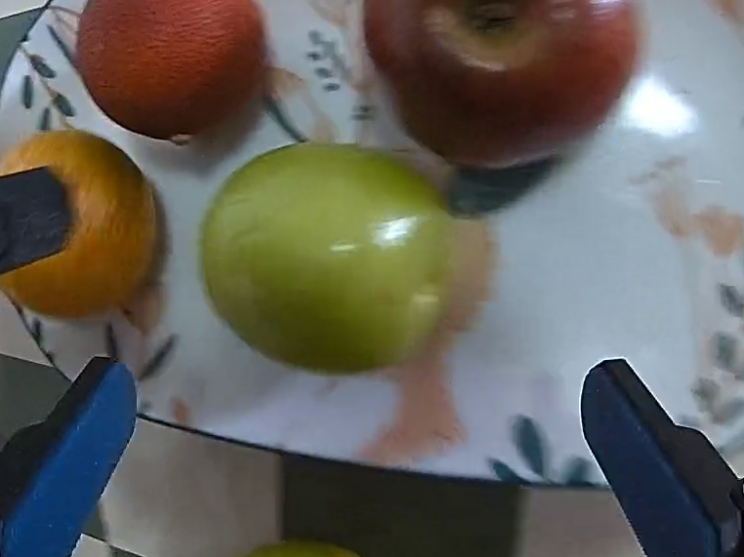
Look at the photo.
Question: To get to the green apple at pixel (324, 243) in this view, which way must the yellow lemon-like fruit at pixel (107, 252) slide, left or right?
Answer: right

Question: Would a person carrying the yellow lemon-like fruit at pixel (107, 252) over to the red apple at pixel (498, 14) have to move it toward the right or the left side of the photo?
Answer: right

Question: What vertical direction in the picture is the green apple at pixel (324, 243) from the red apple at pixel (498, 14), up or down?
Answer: down

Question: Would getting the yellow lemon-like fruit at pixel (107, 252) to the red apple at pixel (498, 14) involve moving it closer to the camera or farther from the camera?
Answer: closer

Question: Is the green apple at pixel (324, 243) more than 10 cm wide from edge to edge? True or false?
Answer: false

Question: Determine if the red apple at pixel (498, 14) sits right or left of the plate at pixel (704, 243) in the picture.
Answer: left

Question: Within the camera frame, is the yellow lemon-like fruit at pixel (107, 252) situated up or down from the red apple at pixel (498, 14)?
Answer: down

